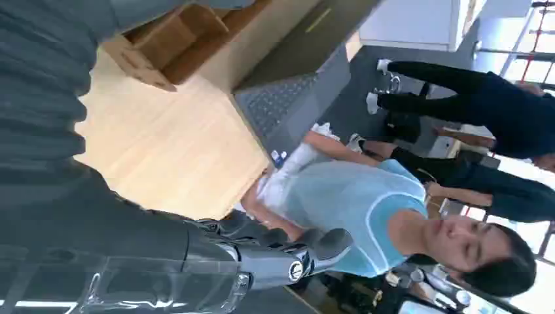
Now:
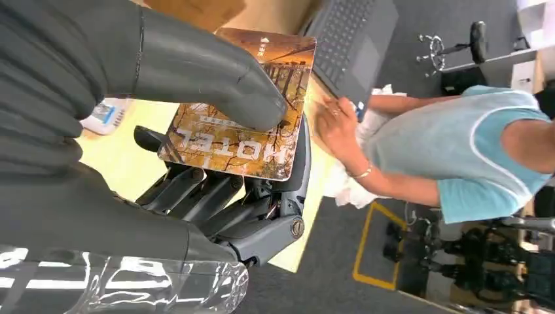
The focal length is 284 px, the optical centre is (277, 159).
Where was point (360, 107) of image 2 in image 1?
[283, 155]
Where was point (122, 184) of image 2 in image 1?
out of view
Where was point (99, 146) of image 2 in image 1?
out of view
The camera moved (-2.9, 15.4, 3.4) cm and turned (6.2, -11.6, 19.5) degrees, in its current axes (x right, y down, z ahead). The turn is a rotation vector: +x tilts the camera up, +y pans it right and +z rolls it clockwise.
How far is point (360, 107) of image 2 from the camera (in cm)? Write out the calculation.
Match in image 1: (283, 155)
Lens distortion: small
Without the rotation = (283, 155) rotated by (-6.2, 11.6, -19.5) degrees = (344, 174)
Parallax in y = 174 - 107 = 67 px
Pixels from centre = 174 - 159 = 15 px
Depth = (focal length * move down - pixels from centre * move ahead) / parallax = (284 * 15.4 - 15 * 3.4) / 67 = (4373.6 - 51) / 67 = 4322.6 / 67 = 64.5 cm
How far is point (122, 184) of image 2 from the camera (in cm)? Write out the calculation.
Match in image 1: out of view, so can't triangulate
Depth by eye ~ 34.1 cm
